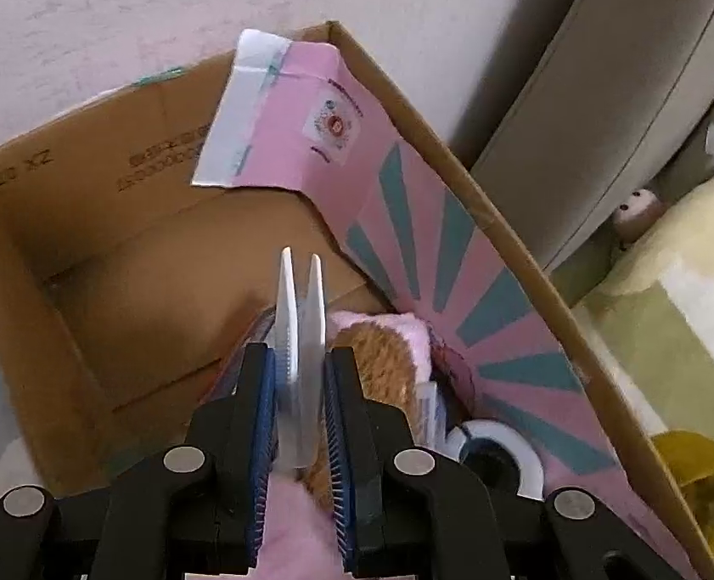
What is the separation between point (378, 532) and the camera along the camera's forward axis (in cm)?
7.3

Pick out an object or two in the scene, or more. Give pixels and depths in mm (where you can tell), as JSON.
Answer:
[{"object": "white tweezers", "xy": [298, 338], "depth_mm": 135}, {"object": "open cardboard box", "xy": [19, 288]}]

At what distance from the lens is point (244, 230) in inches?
11.32

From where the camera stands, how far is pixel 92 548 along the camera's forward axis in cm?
6.4

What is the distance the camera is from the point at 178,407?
0.800ft

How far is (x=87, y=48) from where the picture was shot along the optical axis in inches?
6.19

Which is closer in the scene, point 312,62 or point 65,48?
point 65,48

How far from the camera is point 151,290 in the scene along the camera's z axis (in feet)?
0.865

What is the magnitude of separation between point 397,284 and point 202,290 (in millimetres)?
103

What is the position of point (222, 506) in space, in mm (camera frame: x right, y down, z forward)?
(-20, 34, 74)

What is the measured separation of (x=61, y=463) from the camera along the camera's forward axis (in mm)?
134

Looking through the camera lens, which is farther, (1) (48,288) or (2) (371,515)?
(1) (48,288)

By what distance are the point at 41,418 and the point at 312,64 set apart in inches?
7.45

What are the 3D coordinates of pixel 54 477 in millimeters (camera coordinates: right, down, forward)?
(-83, 54, 121)

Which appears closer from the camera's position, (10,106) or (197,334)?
(10,106)

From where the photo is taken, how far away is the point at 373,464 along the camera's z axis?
84mm

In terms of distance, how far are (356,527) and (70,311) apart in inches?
9.03

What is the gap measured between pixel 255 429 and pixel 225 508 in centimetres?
2.0
